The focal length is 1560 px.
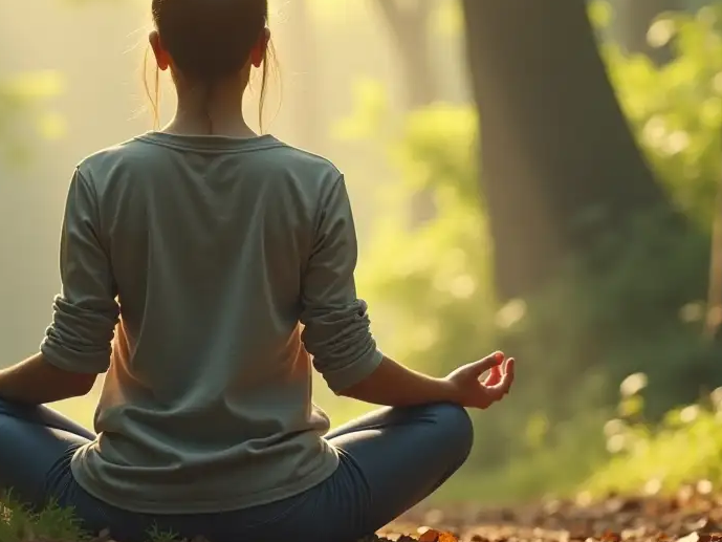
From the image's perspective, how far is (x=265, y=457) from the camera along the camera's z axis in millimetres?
4154

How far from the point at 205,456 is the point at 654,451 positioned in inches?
191

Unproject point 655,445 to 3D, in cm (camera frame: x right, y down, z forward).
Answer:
(159, 94, 864)

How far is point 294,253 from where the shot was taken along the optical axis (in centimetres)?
415

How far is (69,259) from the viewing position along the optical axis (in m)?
4.13

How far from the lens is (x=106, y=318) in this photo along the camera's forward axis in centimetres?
419

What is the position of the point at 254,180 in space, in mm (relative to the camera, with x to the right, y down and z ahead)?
(-284, -240, 4130)

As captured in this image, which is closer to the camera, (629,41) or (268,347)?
(268,347)

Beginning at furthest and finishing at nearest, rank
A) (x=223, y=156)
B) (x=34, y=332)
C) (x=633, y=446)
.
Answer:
(x=34, y=332), (x=633, y=446), (x=223, y=156)

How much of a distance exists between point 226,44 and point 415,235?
10923 mm

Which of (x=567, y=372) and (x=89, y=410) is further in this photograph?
(x=89, y=410)

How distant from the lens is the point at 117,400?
4.23 meters

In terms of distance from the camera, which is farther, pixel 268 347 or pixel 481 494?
pixel 481 494

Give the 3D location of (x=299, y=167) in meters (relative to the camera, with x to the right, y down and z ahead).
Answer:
(-0.17, -0.28, 4.16)

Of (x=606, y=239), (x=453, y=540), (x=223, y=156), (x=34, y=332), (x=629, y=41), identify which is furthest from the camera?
(x=34, y=332)

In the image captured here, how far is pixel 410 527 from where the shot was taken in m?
7.04

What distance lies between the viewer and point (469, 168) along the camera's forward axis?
1417cm

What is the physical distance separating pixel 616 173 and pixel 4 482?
732 cm

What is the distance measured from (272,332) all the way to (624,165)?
7241mm

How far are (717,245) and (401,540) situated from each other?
17.0 ft

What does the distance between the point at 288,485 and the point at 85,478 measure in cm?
56

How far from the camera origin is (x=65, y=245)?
4.19 metres

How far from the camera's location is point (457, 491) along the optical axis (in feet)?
35.3
